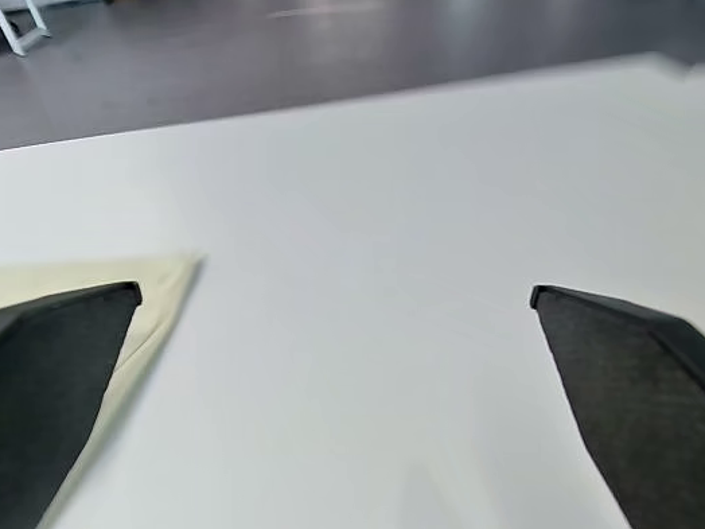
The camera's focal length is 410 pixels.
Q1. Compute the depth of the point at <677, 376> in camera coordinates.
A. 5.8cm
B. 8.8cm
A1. A

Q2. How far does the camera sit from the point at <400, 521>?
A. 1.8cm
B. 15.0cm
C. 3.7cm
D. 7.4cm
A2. B

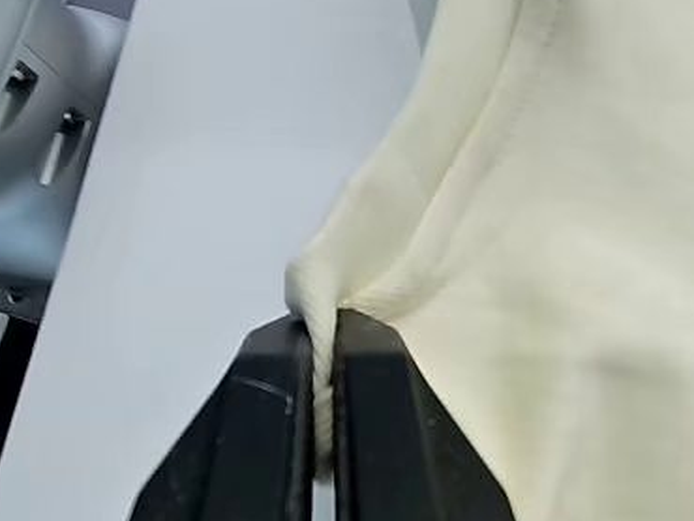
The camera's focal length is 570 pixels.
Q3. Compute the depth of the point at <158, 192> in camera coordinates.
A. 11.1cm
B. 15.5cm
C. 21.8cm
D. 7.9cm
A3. B

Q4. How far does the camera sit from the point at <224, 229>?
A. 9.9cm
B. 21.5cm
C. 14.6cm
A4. C

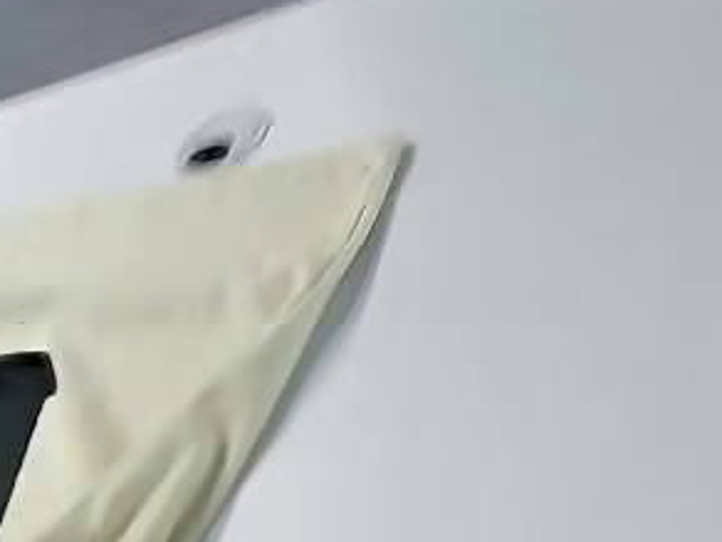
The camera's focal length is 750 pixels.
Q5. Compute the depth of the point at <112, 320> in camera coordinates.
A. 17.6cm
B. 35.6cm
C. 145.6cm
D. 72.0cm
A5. B

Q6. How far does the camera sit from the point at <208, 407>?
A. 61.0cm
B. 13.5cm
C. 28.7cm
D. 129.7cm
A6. C

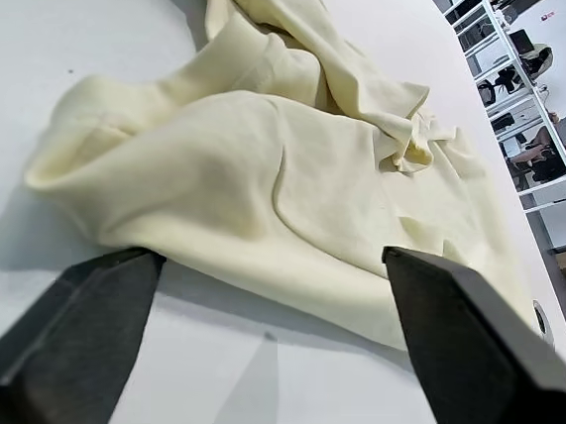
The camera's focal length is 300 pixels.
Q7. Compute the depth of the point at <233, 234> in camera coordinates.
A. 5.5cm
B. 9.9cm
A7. B

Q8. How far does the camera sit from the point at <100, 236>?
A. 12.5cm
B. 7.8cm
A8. B

